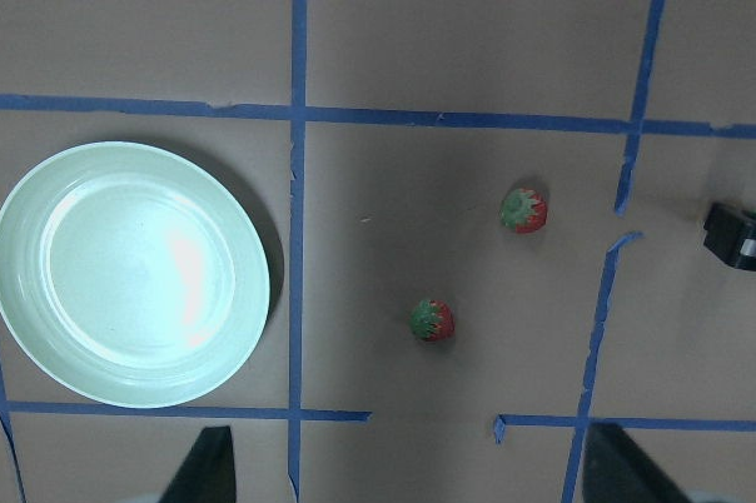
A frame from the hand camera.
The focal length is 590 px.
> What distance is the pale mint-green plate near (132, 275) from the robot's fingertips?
0.337m
